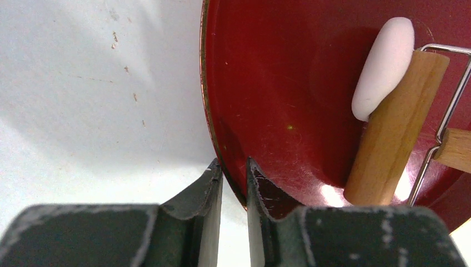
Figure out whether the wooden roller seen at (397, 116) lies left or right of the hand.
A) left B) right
B

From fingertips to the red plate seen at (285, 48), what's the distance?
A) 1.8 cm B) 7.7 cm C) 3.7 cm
B

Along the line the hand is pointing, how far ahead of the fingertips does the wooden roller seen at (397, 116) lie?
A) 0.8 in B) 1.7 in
A

